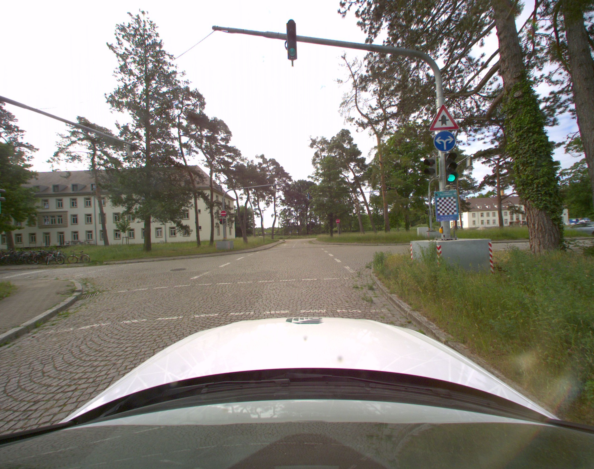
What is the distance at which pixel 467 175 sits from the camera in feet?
169

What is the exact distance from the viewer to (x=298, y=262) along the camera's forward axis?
11.4m

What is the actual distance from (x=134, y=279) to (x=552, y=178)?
49.6ft

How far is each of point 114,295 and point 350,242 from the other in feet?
83.5

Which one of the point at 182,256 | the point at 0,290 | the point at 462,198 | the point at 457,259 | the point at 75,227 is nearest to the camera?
the point at 457,259

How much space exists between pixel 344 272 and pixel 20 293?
10839mm

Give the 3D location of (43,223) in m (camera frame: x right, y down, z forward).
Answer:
(-54.39, -1.92, 46.86)

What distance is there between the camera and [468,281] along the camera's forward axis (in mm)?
4291

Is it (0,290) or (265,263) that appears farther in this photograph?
(265,263)

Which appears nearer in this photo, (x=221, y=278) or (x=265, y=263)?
(x=221, y=278)

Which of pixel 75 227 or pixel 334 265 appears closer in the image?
pixel 334 265

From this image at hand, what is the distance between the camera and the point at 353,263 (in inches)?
419

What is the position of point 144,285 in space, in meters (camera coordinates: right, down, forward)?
(-5.61, 1.86, 7.95)

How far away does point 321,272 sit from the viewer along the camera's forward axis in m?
8.48

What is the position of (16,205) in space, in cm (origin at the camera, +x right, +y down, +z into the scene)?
(-2535, -246, 1976)

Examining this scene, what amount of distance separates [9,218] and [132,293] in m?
26.5

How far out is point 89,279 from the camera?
986 centimetres

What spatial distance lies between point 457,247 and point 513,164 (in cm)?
397

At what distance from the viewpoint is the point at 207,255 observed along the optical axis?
1945cm

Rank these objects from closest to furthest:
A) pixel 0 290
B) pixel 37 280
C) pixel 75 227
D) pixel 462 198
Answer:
pixel 0 290 → pixel 37 280 → pixel 75 227 → pixel 462 198

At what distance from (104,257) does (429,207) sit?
7722 cm

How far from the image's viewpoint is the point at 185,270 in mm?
10844

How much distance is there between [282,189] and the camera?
52.0 m
